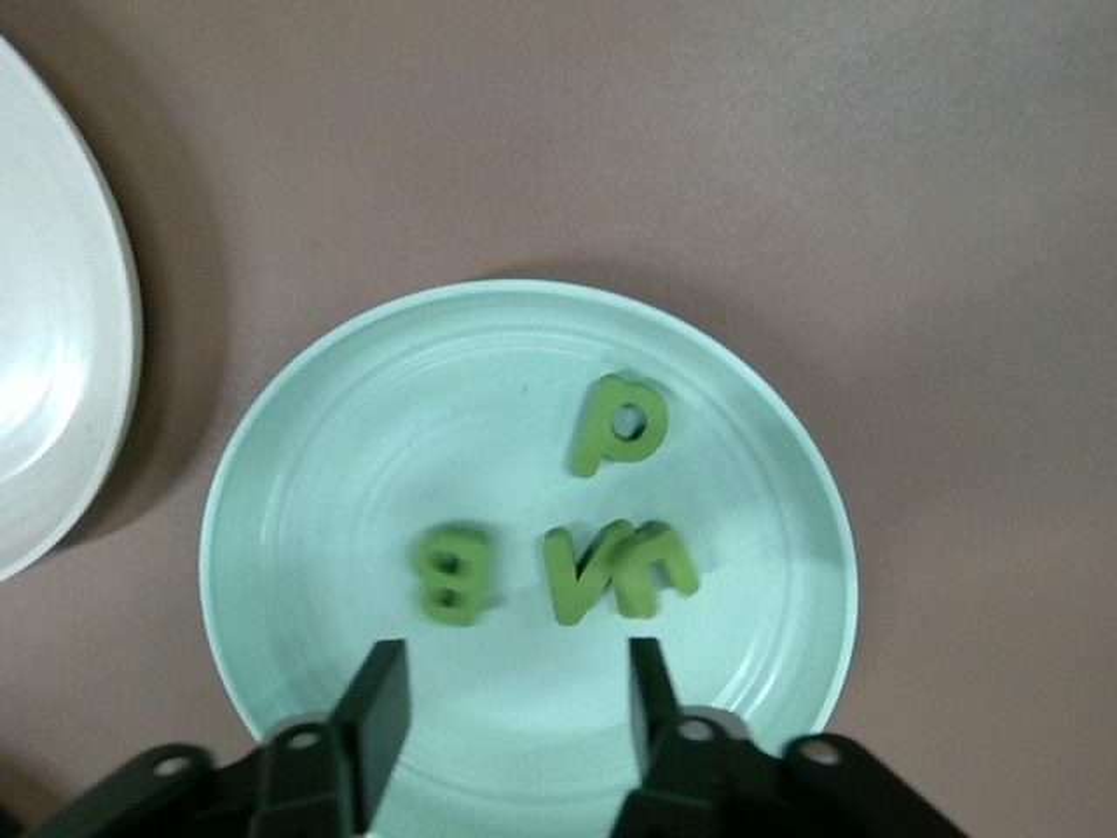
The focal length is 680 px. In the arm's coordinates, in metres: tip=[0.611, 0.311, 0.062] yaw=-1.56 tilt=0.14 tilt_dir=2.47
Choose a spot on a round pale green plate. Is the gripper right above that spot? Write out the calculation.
Round pale green plate: at (431, 414)
Going straight down, the gripper lands at: (541, 571)
Gap right in the picture ≈ -0.034 m
Gap up in the picture ≈ 0.049 m
Picture right, in the arm's axes = (cos(yaw), sin(yaw)) = (cos(-1.56), sin(-1.56)) = (0.011, -1.000)
Picture up, in the arm's axes = (-sin(yaw), cos(yaw)) = (1.000, 0.011)
Move = gap right × picture right + gap up × picture up = -0.034 × (0.011, -1.000) + 0.049 × (1.000, 0.011) = (0.049, 0.035) m
New position = tip + move = (0.611, 0.311) + (0.049, 0.035) = (0.660, 0.346) m
Length of the move = √(0.049² + 0.035²) = 0.060 m
Lined up (within 0.02 m)? 0.060 ≥ 0.02, so no
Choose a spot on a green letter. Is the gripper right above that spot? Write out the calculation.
Green letter: at (599, 444)
Going straight down, the gripper lands at: (541, 571)
Gap right in the picture ≈ 0.018 m
Gap up in the picture ≈ 0.042 m
Picture right, in the arm's axes = (cos(yaw), sin(yaw)) = (cos(-1.56), sin(-1.56)) = (0.011, -1.000)
Picture up, in the arm's axes = (-sin(yaw), cos(yaw)) = (1.000, 0.011)
Move = gap right × picture right + gap up × picture up = 0.018 × (0.011, -1.000) + 0.042 × (1.000, 0.011) = (0.042, -0.018) m
New position = tip + move = (0.611, 0.311) + (0.042, -0.018) = (0.653, 0.293) m
Length of the move = √(0.042² + (-0.018)²) = 0.046 m
Lined up (within 0.02 m)? 0.046 ≥ 0.02, so no
